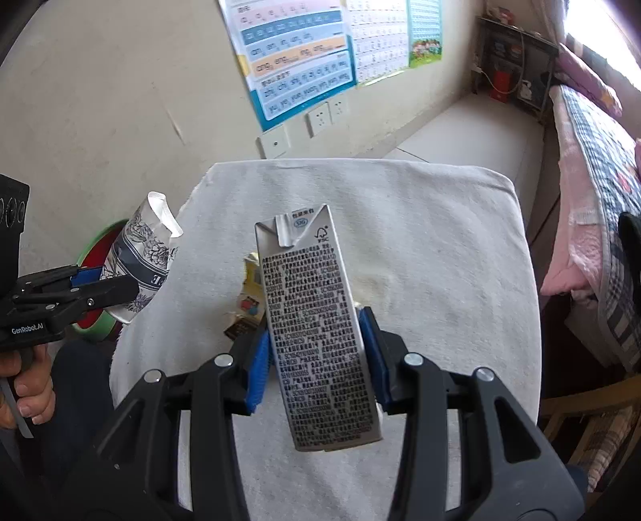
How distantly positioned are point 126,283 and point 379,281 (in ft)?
0.771

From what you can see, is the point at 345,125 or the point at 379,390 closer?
the point at 379,390

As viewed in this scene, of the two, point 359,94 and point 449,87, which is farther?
point 449,87

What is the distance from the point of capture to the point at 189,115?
16.78 inches

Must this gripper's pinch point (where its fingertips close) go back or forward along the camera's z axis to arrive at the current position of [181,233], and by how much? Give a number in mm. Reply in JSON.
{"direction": "forward", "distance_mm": 31}

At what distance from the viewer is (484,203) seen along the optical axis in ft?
0.945

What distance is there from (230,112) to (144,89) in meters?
0.226

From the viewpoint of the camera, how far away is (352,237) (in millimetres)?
294

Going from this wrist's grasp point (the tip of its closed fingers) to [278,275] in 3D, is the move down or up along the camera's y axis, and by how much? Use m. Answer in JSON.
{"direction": "up", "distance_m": 0.026}

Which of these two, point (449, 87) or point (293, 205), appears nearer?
point (293, 205)

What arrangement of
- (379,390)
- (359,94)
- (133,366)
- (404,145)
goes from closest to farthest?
(379,390) < (133,366) < (359,94) < (404,145)

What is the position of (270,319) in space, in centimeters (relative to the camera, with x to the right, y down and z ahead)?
(-2.0, 2.8, 9.9)

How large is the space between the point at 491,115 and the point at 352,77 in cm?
129.0

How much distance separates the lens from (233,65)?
1.364 ft

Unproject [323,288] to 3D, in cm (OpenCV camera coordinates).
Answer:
(0.2, 1.5, 10.1)

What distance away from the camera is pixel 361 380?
8.6 centimetres

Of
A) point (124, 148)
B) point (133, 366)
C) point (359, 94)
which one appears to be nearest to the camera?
point (133, 366)

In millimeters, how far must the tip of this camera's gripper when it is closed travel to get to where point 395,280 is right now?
151

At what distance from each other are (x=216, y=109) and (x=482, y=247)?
58.3 centimetres

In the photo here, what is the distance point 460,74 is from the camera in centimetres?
118.3

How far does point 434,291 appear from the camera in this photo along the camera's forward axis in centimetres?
24.0

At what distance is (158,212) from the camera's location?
0.483 feet

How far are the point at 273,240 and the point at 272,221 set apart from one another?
10 mm

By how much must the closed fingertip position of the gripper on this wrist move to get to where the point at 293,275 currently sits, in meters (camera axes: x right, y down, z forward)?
(-0.012, -0.026, -0.025)

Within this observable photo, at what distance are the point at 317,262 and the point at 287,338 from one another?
0.034m

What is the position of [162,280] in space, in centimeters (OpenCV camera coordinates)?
(-11.6, 2.1, 15.5)

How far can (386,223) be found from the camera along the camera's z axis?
0.979 feet
